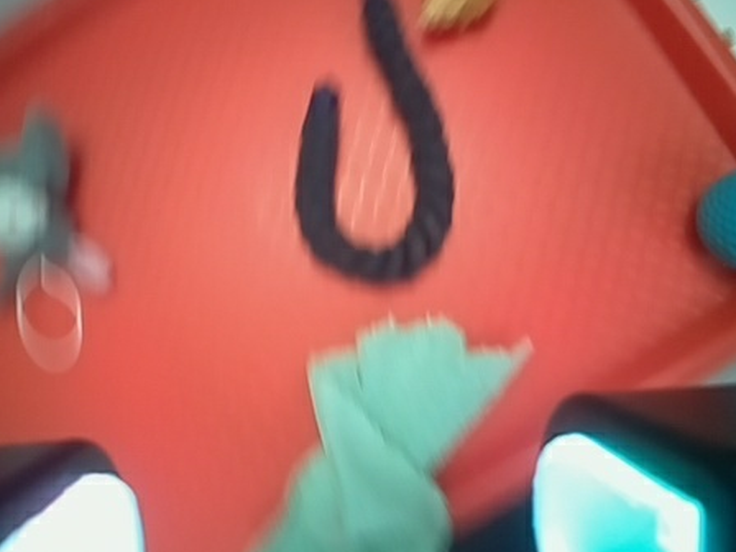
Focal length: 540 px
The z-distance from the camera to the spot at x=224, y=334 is 237 mm.
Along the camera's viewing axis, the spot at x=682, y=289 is 229 mm out.
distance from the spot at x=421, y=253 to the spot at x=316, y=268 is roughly 46 mm
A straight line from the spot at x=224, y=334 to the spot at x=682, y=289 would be 197 mm long.
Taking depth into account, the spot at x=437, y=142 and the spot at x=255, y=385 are 131 mm apart.
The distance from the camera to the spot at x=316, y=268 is 236 mm.
